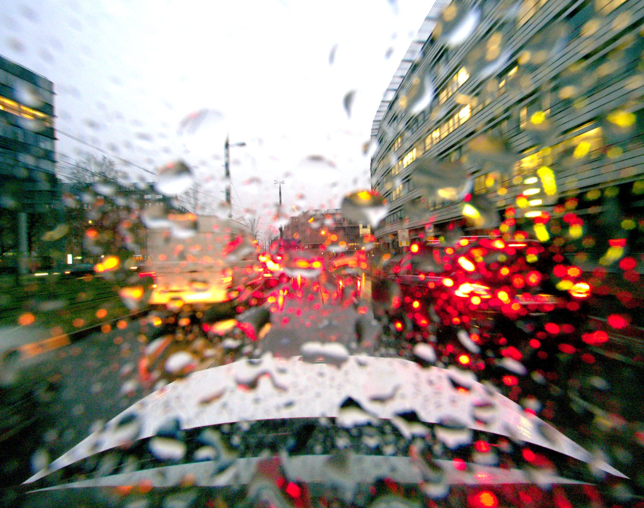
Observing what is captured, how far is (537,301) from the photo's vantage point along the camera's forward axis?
2937 millimetres

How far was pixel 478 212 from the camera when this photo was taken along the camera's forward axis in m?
14.9

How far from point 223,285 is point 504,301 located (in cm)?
525

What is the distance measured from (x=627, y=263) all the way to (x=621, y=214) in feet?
7.74

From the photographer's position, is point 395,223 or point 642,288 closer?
point 642,288

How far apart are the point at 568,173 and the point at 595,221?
2493 millimetres

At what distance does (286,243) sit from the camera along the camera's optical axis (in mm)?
29402

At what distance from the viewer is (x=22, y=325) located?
2.22 meters

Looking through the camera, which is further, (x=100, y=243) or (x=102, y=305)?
(x=100, y=243)

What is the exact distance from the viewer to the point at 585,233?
1286cm

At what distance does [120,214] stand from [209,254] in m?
51.5

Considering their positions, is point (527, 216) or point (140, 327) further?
point (527, 216)

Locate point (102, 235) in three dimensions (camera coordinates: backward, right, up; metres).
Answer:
(-46.68, -38.80, 3.24)

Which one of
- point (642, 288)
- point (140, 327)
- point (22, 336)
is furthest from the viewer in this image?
point (642, 288)

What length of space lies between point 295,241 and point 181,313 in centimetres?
2386

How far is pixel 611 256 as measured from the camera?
13.5m

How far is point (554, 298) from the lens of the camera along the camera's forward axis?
10.0 feet

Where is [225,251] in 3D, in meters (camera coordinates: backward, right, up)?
(-6.14, -2.22, 0.07)

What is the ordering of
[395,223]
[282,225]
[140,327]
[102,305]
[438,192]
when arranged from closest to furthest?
1. [140,327]
2. [102,305]
3. [438,192]
4. [282,225]
5. [395,223]

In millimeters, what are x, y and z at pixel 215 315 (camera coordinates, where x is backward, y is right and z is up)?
(-5992, -2406, -1356)

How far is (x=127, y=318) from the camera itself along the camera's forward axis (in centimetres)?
624

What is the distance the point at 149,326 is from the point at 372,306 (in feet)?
171

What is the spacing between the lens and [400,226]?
103ft
